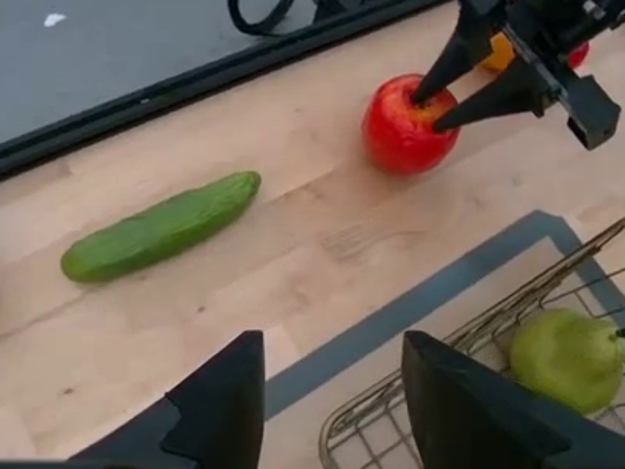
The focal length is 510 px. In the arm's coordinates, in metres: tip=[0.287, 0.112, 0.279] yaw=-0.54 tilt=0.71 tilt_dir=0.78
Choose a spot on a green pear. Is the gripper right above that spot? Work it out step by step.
Green pear: at (569, 345)
Where the gripper would land: (222, 417)
Error right in the picture ≈ 0.237 m
Error up in the picture ≈ 0.046 m
Picture right, in the arm's axes = (cos(yaw), sin(yaw)) = (cos(-0.54), sin(-0.54)) = (0.858, -0.514)
Picture up, in the arm's axes = (-sin(yaw), cos(yaw)) = (0.514, 0.858)
Move = error right * picture right + error up * picture up = 0.237 * (0.858, -0.514) + 0.046 * (0.514, 0.858) = (0.227, -0.082) m
New position = tip + move = (0.287, 0.112) + (0.227, -0.082) = (0.514, 0.030) m
Distance to move = sqrt(0.227^2 + (-0.082)^2) = 0.241 m
Lined up (within 0.02 m)? 0.241 >= 0.02, so no
